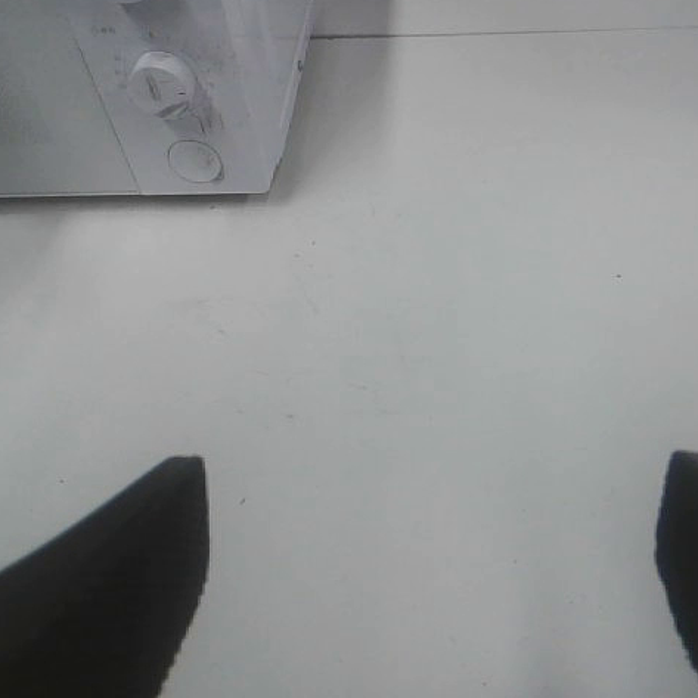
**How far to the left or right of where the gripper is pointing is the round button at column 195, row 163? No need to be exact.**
154 mm left.

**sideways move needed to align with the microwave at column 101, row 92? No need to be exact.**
199 mm left.

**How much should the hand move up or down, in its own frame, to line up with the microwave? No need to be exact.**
37 mm up.

